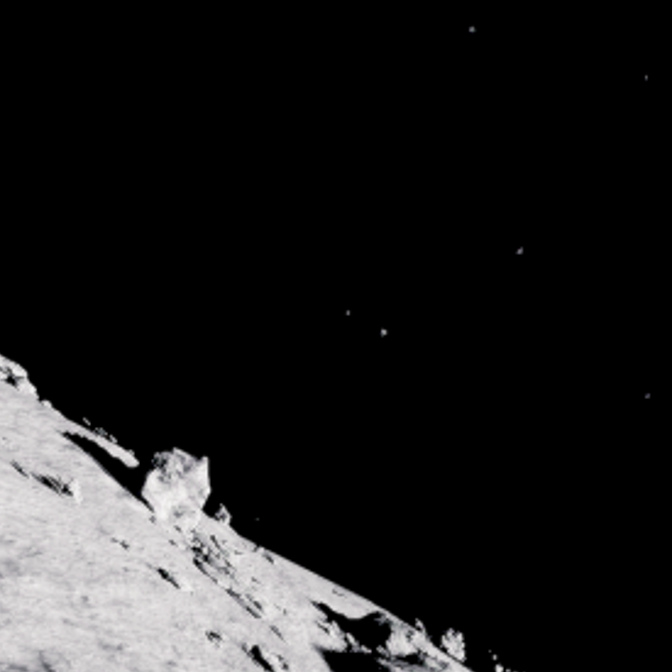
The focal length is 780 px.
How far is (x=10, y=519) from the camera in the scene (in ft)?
52.9

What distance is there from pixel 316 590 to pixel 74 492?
86.3ft

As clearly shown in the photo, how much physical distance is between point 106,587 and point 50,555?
149 centimetres

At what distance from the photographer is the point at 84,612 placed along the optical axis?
12.6 m

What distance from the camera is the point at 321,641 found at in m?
30.8

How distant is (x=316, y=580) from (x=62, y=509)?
37.2m

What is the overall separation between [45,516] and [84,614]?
684 cm

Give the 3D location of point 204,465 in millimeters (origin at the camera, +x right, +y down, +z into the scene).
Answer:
(-5729, 5719, 32794)

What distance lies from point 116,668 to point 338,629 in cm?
2836

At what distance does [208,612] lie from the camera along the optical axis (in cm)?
2118

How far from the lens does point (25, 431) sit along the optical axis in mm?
28167

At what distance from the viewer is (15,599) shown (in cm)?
1077

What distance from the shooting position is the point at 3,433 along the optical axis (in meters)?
25.6

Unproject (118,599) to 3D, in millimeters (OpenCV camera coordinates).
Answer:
(-4700, 5724, 15731)

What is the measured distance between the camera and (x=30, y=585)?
12070 mm

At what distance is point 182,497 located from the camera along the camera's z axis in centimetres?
3160

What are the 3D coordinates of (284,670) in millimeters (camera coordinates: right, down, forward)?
(-1348, 8962, 19523)
